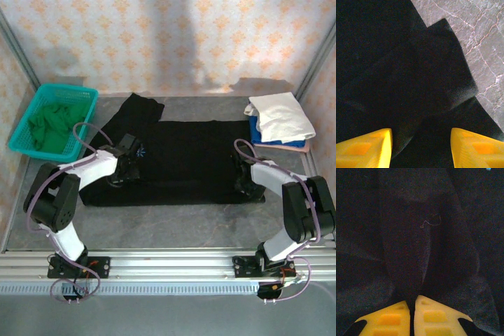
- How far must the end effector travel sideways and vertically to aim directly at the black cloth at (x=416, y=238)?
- 0.1 in right, then 1.5 in up
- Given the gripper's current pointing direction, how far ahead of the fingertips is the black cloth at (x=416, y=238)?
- 0.8 in
